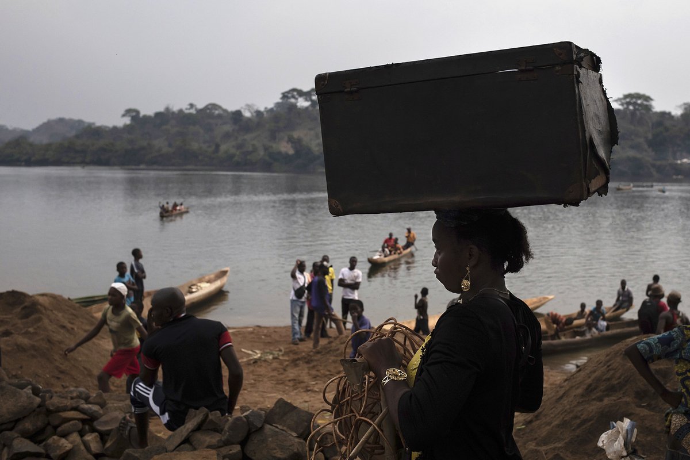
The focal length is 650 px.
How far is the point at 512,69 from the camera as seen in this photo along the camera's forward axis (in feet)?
6.12

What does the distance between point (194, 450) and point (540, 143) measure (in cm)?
331

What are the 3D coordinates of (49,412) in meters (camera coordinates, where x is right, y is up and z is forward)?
(-2.50, -1.55, 5.52)

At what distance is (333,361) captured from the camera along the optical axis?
1102cm

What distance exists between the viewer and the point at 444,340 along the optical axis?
6.38 ft

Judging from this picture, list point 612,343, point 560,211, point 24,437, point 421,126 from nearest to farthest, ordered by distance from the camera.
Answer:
point 421,126 < point 24,437 < point 612,343 < point 560,211

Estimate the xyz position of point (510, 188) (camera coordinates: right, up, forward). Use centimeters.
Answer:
(48, 12, 189)

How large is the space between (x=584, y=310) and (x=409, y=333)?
13.9 m

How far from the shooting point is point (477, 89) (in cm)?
192

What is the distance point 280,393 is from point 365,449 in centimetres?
780

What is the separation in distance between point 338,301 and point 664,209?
41299mm

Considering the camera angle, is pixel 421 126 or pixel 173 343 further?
pixel 173 343

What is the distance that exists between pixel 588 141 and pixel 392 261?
25465 millimetres

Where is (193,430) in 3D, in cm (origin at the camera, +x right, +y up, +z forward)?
(-102, -135, 437)

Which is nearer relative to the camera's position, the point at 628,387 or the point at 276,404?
the point at 276,404

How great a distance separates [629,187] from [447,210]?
7586 centimetres

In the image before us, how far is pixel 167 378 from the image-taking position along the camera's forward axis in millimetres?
4508

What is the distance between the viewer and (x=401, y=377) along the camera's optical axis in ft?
6.93

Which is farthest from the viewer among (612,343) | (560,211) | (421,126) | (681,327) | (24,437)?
(560,211)

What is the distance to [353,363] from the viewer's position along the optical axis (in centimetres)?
216

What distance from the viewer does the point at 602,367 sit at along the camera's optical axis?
629 cm

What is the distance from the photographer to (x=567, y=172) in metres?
1.84

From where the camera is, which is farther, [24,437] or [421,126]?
[24,437]
